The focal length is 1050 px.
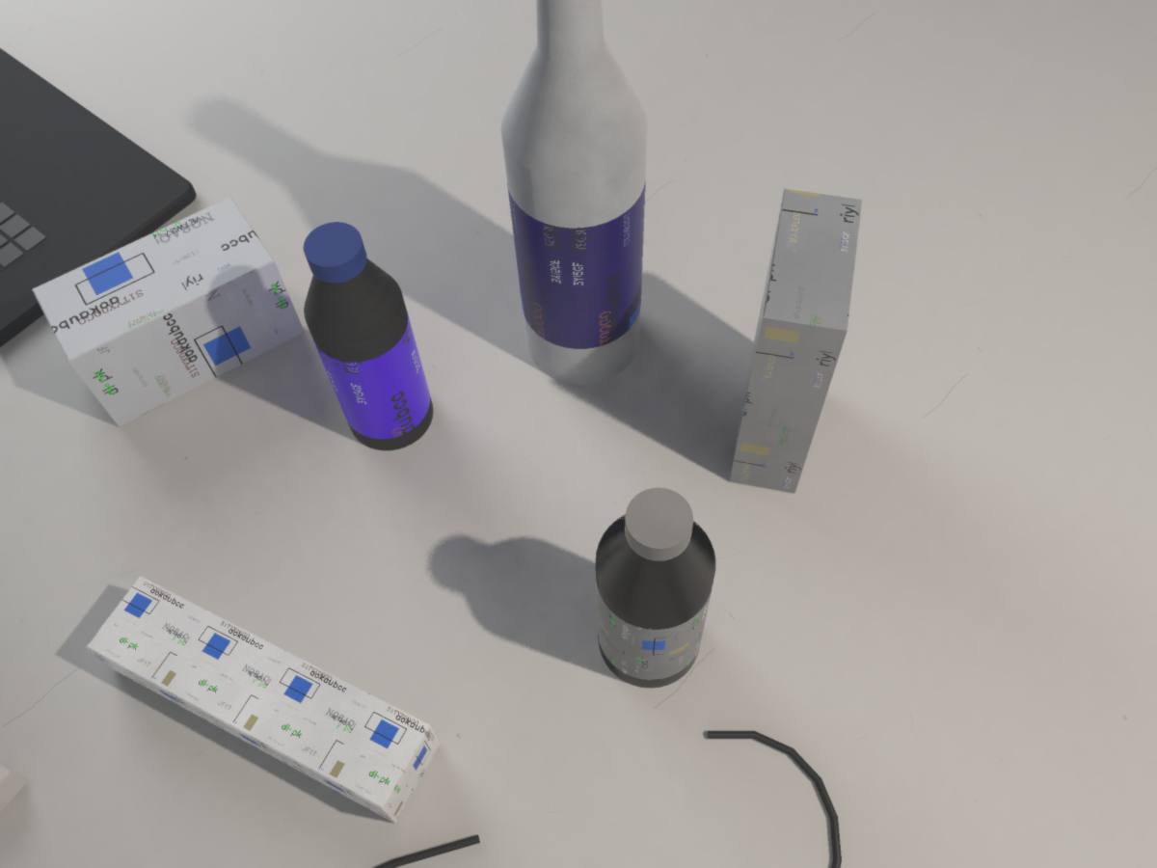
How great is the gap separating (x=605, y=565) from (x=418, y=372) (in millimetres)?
198

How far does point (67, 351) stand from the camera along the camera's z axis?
616 mm

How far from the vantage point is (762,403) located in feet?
1.846

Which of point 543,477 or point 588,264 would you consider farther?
point 543,477

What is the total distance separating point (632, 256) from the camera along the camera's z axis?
598 millimetres

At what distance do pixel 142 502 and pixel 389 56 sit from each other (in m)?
0.422

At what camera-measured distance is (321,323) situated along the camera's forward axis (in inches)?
22.06

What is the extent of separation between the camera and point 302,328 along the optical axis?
70.7 cm

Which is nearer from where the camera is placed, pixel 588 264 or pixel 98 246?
pixel 588 264

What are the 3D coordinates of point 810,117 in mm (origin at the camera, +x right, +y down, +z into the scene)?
(178, -243, 803)

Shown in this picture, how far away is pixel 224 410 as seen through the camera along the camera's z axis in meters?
0.681

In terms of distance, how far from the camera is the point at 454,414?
674mm

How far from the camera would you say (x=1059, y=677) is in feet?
1.888

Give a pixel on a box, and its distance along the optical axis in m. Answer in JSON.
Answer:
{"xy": [796, 337], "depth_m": 0.507}

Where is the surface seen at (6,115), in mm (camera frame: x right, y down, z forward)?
(-444, -247, 812)

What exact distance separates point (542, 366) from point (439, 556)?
145 millimetres

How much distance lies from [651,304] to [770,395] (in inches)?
7.18
